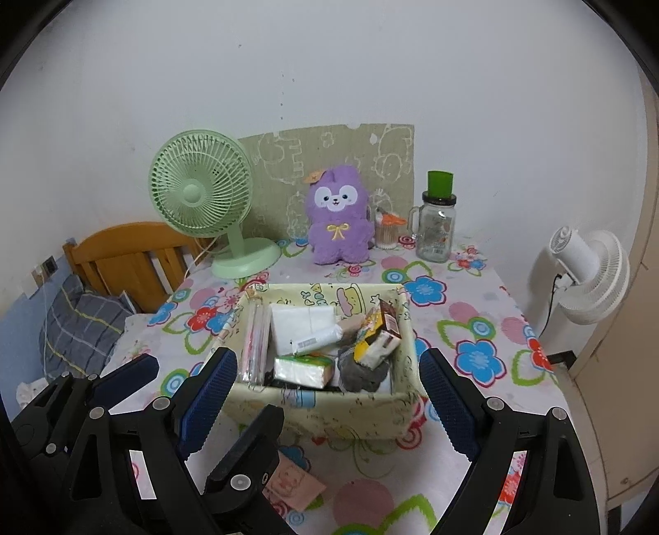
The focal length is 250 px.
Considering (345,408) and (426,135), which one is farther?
(426,135)

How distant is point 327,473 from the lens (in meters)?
0.204

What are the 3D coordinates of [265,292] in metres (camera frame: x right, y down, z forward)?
(-0.080, 0.014, 0.322)

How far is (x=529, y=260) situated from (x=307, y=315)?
74.7 cm

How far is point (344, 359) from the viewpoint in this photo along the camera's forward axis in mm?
275

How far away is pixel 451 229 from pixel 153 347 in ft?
2.020

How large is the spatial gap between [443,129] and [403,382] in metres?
0.560

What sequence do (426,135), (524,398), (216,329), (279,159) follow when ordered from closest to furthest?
(524,398) → (216,329) → (426,135) → (279,159)

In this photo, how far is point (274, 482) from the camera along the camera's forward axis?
0.625 ft

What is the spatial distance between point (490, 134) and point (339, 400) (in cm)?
65.9

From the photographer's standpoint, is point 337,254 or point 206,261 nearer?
point 337,254

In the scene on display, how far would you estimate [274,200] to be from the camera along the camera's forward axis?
2.039ft

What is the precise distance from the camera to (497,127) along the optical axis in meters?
0.436

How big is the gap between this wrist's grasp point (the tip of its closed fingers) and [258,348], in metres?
0.167

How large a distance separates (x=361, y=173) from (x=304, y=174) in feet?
0.450

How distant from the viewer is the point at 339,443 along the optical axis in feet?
0.762

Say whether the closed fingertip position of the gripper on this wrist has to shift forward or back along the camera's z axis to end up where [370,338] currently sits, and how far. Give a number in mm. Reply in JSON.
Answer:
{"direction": "forward", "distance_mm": 123}

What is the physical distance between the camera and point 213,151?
35.5 cm

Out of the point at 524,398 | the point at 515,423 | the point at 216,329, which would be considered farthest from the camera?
the point at 216,329

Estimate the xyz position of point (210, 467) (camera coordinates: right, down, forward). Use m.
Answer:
(-0.132, 0.210, 0.207)

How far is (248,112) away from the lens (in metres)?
0.491

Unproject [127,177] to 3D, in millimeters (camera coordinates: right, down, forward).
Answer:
(-655, -340, 584)

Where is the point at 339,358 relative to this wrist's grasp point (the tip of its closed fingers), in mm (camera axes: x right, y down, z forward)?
(12, 51, 153)

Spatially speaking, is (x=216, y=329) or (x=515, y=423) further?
(x=216, y=329)

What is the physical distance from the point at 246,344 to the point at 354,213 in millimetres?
351

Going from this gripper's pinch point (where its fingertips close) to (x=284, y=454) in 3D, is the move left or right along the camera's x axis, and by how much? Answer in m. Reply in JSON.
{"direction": "left", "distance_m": 0.047}

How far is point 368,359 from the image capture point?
248 millimetres
